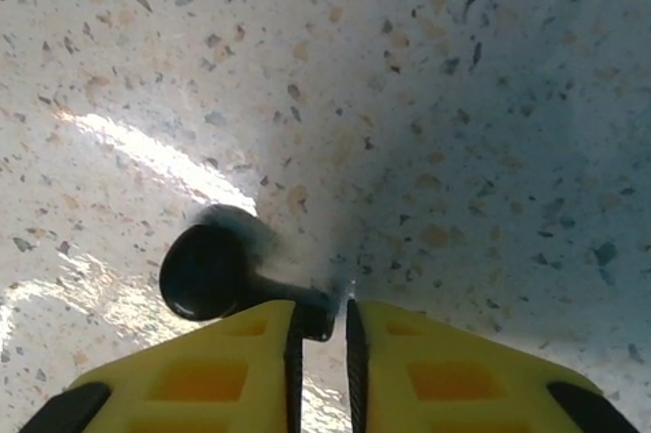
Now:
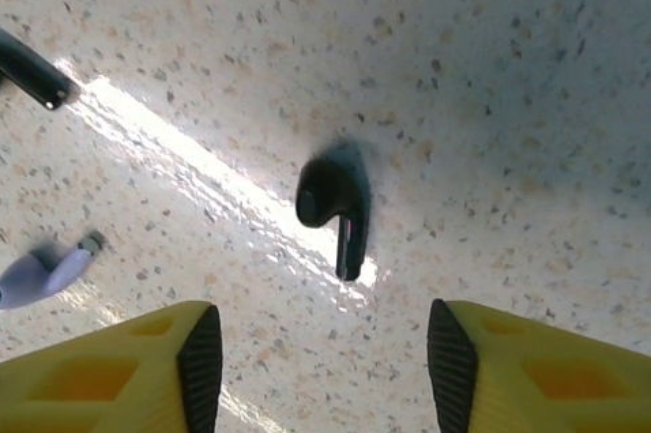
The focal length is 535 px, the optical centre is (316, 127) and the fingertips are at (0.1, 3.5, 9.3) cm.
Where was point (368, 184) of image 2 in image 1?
[238, 243]
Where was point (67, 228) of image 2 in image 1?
out of view
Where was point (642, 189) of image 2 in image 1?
[577, 232]
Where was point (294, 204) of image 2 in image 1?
[158, 273]
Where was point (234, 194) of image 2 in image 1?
[86, 258]
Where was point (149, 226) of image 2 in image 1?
out of view
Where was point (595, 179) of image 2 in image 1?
[516, 221]
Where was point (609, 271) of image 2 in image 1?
[546, 331]
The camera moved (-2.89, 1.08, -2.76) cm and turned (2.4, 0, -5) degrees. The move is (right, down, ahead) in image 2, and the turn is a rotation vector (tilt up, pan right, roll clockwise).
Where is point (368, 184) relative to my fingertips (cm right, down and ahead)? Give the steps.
In image 1: (238, 243)
Lens distortion: small
With the camera's turn undone = (238, 243) rotated by (-2.4, 0, 5) degrees = (226, 259)
Disparity in x = 226 - 368 = -142 px
Pixels from centre = 226 - 316 = -90 px
Depth = (focal length * move right - pixels from centre * move ahead) / disparity = (535 * (-2.89) - (-90) * (-2.76)) / (-142) = (-1546.15 - 248.4) / (-142) = -1794.55 / (-142) = 12.6 cm
Right of the camera = (x - centre x) * depth / focal length = (368 - 316) * 12.6 / 535 = 1.2 cm
Down from the camera = (y - centre y) * depth / focal length = (184 - 127) * 12.6 / 535 = 1.3 cm
Offset = (right, down, depth) - fingertips = (1.2, 1.3, 12.6) - (0.1, 3.5, 9.3) = (1.1, -2.2, 3.3) cm
Is that point where the fingertips would close? no
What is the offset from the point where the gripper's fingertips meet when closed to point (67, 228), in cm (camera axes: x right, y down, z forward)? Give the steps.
In image 1: out of view, so can't triangulate
Estimated depth ~ 15.0 cm
Right of the camera = (x - centre x) * depth / focal length = (67 - 316) * 15.0 / 535 = -7.0 cm
Down from the camera = (y - centre y) * depth / focal length = (228 - 127) * 15.0 / 535 = 2.8 cm
Offset = (right, down, depth) - fingertips = (-7.0, 2.8, 15.0) - (0.1, 3.5, 9.3) = (-7.1, -0.7, 5.7) cm
Is that point where the fingertips would close? no
